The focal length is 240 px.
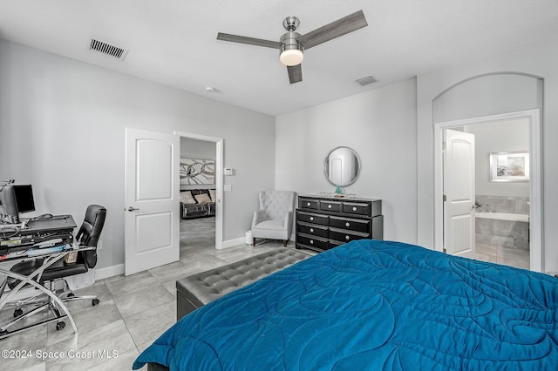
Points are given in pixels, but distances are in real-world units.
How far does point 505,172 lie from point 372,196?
3296 mm

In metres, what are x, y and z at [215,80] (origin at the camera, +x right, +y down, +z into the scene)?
(-0.94, -1.56, 3.54)

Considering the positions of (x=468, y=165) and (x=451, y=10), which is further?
(x=468, y=165)

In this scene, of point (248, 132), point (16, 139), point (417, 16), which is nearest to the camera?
point (417, 16)

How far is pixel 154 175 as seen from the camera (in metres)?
3.54

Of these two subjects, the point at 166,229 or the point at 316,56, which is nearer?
the point at 316,56

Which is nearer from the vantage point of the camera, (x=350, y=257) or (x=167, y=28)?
(x=350, y=257)

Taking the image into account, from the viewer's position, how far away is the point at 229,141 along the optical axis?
15.2 ft

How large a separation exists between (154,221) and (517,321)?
3.83 m

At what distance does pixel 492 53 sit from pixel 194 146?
7.75m

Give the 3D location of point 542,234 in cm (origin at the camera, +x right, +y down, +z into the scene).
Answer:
(284, 53, 256)

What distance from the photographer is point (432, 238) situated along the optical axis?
3.25m

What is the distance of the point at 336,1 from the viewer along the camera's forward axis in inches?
77.6

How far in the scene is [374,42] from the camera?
2.55 metres

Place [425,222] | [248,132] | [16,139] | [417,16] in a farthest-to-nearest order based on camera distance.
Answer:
[248,132] > [425,222] > [16,139] > [417,16]

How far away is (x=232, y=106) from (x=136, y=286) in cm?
339

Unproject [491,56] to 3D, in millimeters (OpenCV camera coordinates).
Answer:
(2512, -1532, 2818)

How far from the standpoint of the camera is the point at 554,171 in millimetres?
2479

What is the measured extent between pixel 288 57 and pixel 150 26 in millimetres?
1490

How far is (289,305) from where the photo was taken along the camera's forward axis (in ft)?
3.63

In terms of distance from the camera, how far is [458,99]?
3.12m

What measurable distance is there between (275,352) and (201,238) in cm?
490

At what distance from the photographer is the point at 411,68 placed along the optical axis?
124 inches
